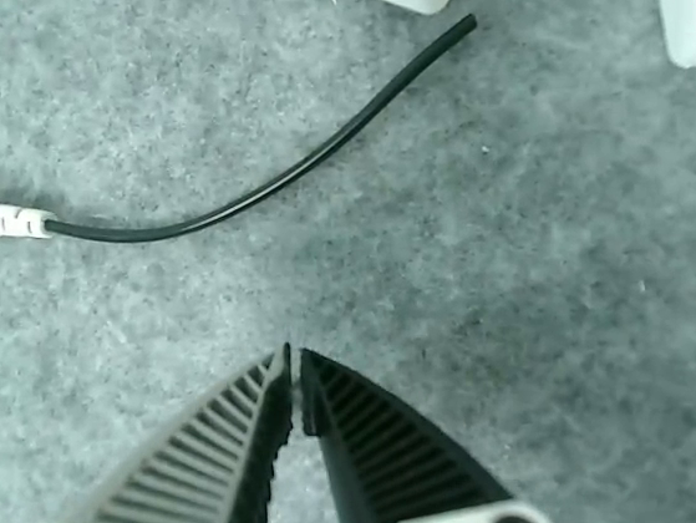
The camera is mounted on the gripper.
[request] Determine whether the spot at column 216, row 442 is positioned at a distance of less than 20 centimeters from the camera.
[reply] Yes.
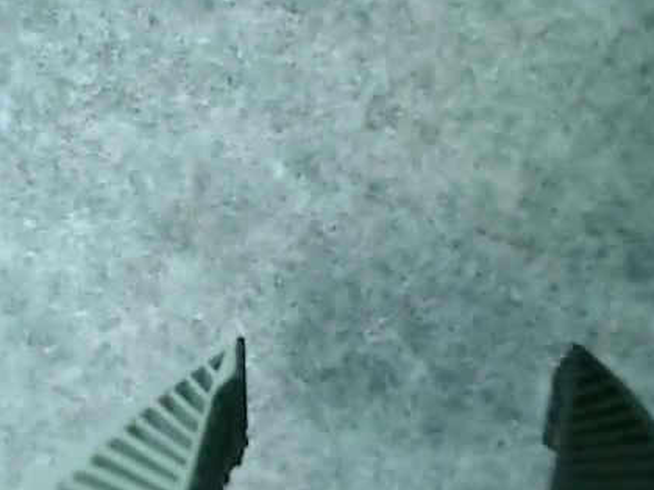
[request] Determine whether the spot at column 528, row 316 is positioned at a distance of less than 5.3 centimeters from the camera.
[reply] No.
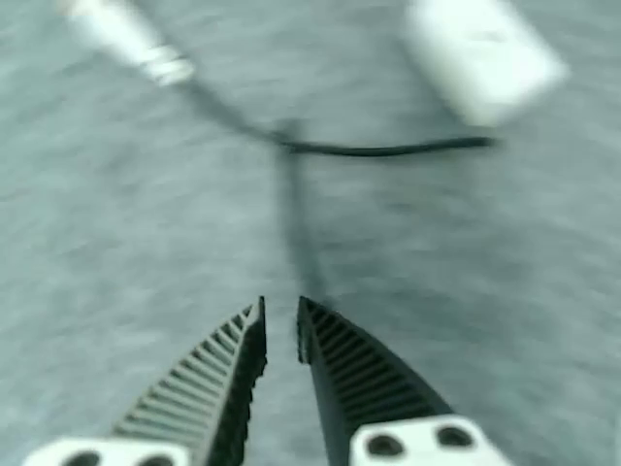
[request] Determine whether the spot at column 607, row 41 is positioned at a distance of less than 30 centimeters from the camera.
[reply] Yes.
